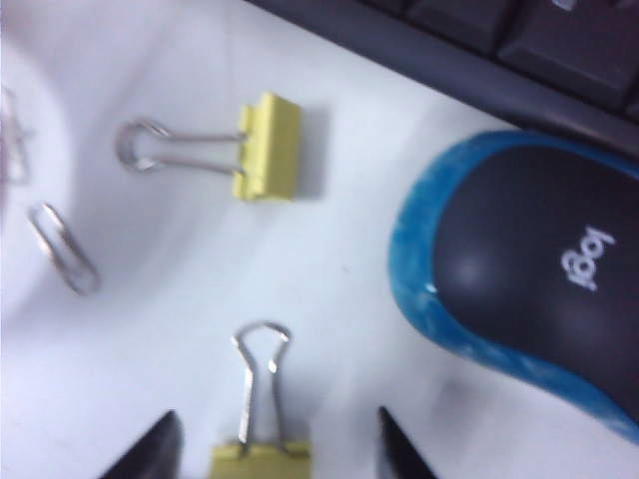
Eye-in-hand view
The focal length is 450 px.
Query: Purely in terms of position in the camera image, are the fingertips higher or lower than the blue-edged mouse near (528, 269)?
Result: lower
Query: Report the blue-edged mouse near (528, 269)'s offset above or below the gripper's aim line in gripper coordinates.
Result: 3.0 centimetres up
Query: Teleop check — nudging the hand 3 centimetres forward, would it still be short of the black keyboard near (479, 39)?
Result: yep
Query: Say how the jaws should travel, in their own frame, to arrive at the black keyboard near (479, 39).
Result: 4.4 centimetres right, then 6.5 centimetres up, then 5.5 centimetres forward
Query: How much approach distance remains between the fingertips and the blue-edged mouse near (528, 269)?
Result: approx. 1.2 centimetres
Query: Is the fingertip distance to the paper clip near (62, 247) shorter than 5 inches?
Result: yep
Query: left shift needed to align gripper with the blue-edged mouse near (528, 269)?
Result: nope
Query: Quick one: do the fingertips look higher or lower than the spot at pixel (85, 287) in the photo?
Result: lower
